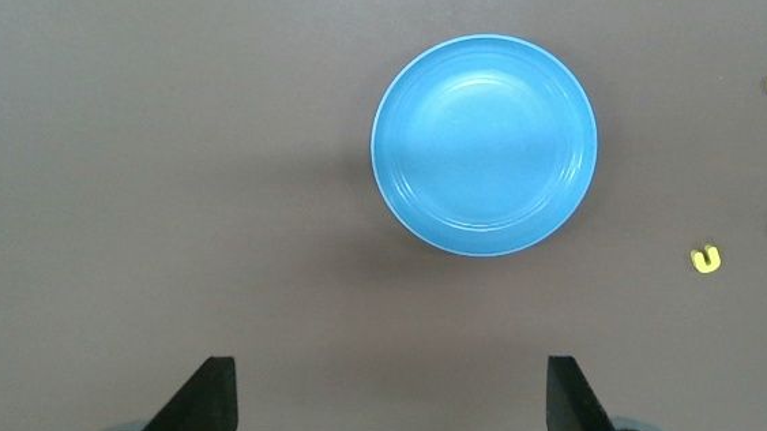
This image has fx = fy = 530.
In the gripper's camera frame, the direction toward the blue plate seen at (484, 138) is up.
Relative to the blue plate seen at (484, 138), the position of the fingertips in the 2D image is lower.
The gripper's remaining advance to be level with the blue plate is 320 mm.
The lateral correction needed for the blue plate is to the right.
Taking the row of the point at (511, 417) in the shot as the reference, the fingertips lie above it.
